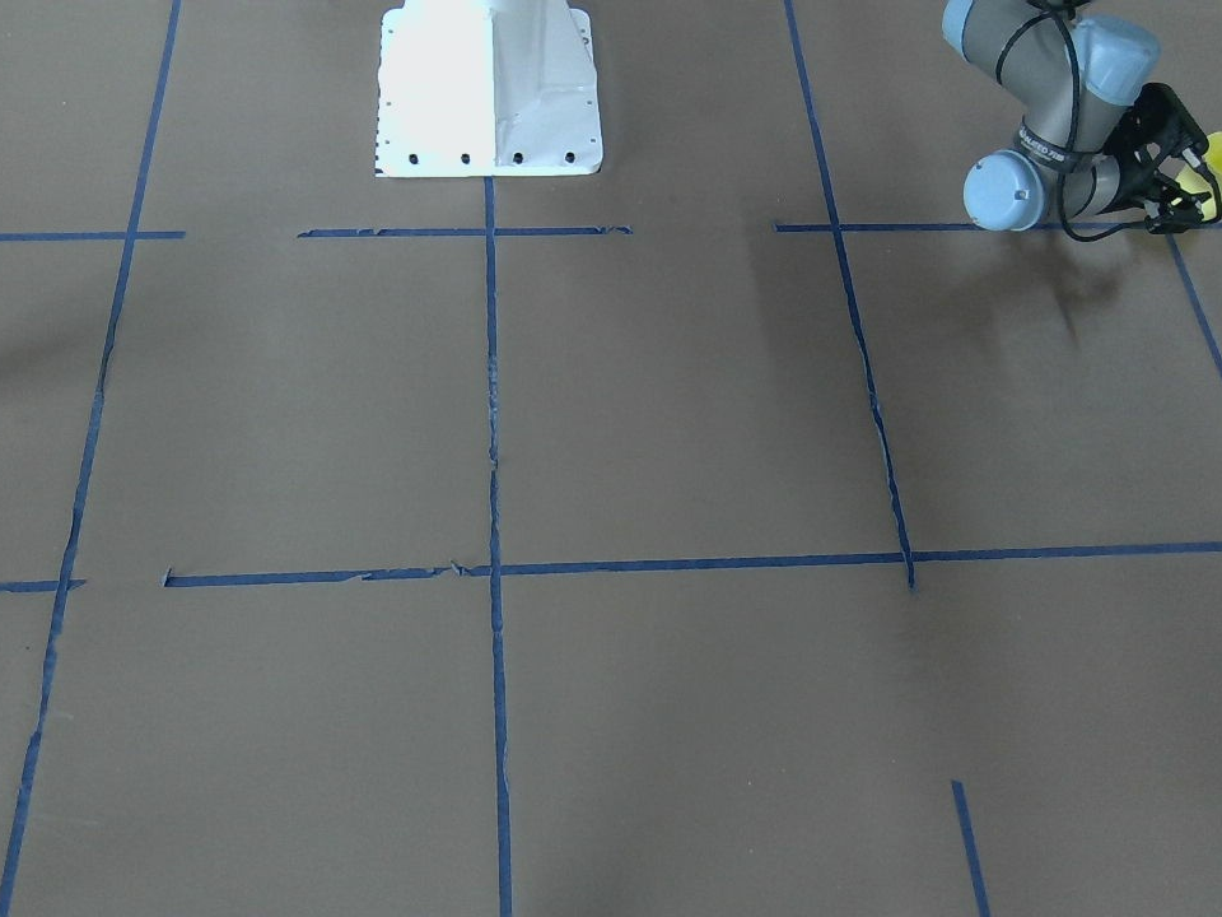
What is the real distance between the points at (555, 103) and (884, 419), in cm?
53.3
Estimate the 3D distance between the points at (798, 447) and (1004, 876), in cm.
41.9
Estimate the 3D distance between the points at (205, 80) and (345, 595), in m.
0.676
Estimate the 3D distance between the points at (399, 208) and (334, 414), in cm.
27.0
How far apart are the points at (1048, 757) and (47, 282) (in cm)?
109.4
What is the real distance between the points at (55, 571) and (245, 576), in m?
0.174
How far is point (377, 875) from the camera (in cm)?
72.5
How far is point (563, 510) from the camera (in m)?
0.861
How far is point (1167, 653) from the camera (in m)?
0.829
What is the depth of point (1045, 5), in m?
0.802
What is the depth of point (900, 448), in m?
0.910
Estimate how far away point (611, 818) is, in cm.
75.0
